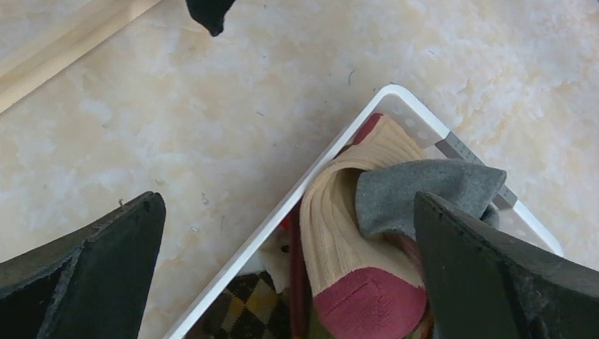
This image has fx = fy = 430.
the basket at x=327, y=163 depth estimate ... 0.304 metres
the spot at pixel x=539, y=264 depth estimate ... 0.087 metres
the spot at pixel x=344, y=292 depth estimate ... 0.252 metres
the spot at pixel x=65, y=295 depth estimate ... 0.084 metres
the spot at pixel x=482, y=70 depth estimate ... 0.489 metres
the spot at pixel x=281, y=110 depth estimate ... 0.394 metres
